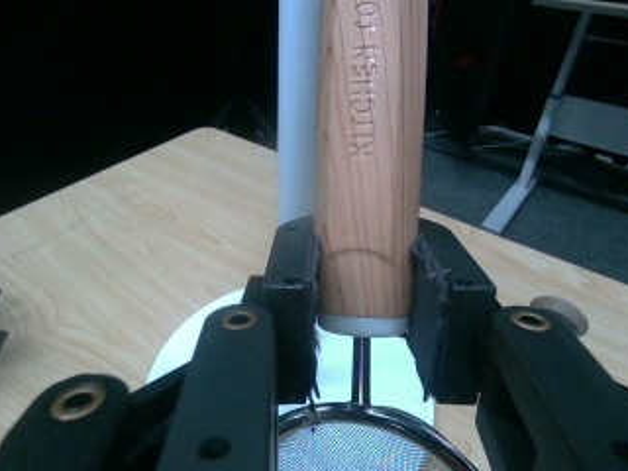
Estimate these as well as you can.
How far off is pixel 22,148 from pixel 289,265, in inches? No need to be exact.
My estimate is 53in.
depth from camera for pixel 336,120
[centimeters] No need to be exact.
About 9cm.
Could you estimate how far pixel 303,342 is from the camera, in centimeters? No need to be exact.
Roughly 8cm from the viewpoint.
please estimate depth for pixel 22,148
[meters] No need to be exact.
That's 1.14m.
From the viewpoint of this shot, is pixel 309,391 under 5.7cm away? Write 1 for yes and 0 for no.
0
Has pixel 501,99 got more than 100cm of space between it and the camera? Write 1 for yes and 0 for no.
1
